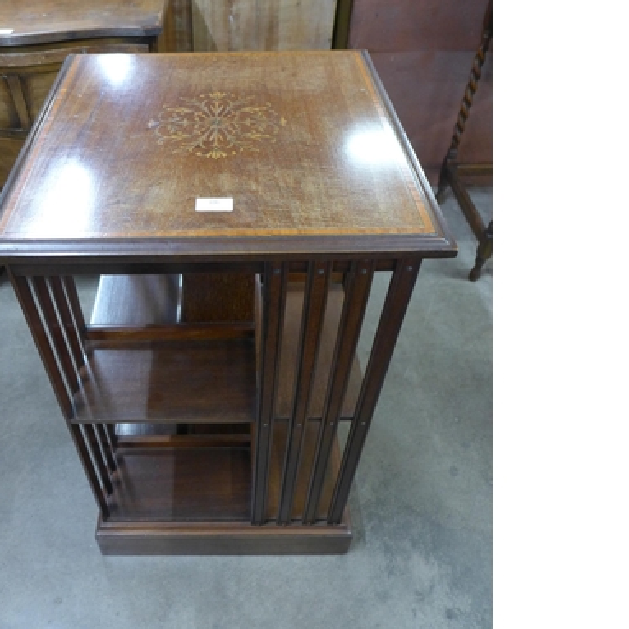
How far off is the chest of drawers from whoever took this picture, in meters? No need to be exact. 1.3 metres
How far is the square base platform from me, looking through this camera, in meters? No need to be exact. 1.2 metres
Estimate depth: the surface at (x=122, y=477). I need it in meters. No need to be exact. 1.3 metres
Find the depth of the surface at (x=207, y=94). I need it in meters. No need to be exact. 1.1 metres
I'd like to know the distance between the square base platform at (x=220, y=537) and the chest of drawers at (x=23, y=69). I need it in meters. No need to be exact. 0.9 metres
